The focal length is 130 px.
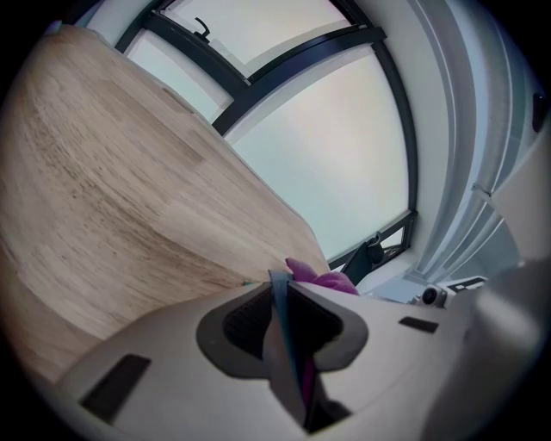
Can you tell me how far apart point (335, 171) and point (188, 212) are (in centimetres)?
88.9

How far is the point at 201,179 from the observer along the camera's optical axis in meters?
0.16

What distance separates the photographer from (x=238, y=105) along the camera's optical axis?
0.45 metres

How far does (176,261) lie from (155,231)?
0.03 m

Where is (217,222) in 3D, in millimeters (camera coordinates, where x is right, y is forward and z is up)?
(-67, 142, -2)

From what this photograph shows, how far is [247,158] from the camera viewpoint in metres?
0.71

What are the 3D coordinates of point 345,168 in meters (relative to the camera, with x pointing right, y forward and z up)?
(0.468, 0.779, 0.354)

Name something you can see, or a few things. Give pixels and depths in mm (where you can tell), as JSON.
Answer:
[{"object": "book", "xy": [281, 301]}, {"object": "cloth", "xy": [325, 281], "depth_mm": 105}]

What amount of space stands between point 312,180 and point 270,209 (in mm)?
624

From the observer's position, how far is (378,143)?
666 millimetres

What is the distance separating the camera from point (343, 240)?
4.090 ft

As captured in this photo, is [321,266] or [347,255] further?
[347,255]

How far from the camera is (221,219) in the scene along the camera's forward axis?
0.15 metres

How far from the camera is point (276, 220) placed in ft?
0.99

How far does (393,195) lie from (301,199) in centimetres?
90.6

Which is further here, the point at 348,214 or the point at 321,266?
the point at 348,214

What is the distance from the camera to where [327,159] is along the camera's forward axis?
741mm
